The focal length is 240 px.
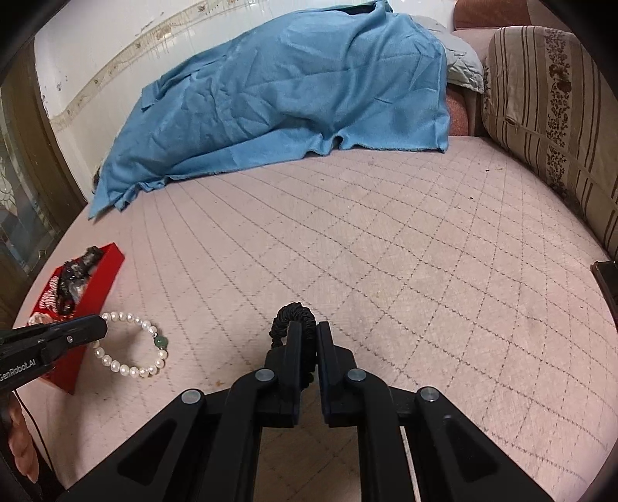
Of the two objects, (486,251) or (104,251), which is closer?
(486,251)

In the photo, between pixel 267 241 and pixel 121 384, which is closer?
pixel 121 384

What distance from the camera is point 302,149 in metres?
0.420

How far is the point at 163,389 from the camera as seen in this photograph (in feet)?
0.493

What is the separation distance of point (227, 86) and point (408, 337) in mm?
530

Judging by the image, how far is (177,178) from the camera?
47.0cm

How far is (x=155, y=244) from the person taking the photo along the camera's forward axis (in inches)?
11.99

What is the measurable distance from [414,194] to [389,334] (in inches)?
7.60

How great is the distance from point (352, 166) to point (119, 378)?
0.415m

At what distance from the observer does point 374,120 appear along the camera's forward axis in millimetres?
403

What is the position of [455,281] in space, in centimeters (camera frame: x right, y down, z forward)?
(12.7, 1.3, 17.2)

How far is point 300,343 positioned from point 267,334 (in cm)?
8.5

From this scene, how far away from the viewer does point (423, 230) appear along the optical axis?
22.0 cm

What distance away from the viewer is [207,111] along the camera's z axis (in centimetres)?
39.9

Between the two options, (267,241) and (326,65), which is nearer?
(267,241)

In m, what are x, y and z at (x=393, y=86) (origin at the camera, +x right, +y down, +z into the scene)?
(0.183, -0.372, 0.357)

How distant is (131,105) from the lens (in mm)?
598
